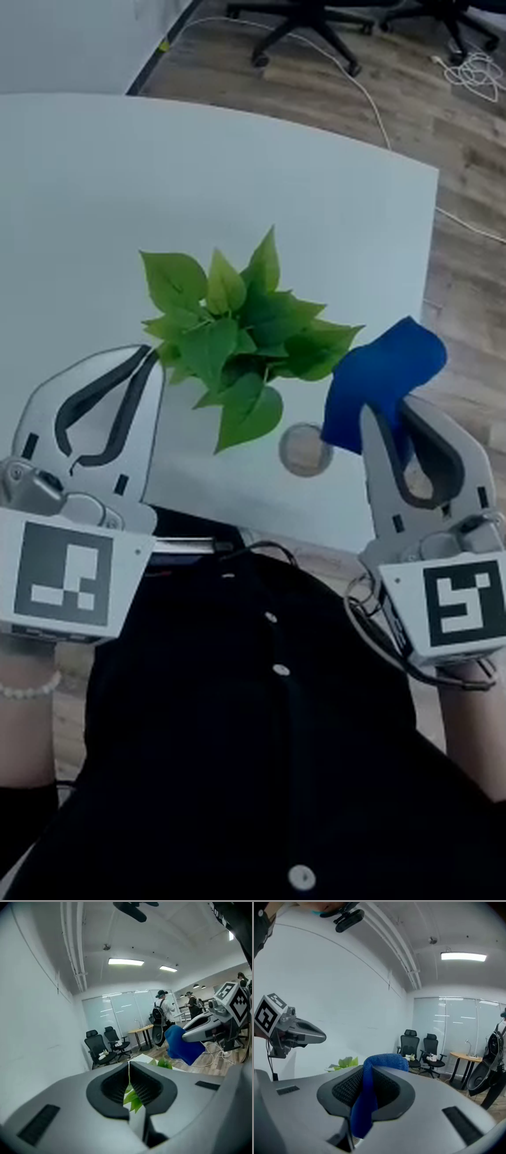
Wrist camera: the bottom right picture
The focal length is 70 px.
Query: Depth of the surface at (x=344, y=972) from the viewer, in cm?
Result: 77.6 cm
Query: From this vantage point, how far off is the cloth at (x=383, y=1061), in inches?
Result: 4.0 in
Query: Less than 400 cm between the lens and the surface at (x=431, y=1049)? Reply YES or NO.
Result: YES
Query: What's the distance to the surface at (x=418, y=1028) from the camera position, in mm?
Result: 2451 mm
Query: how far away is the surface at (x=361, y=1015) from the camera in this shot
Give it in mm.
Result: 1087 mm
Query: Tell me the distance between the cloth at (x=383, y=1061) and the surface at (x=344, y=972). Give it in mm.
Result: 1124 mm
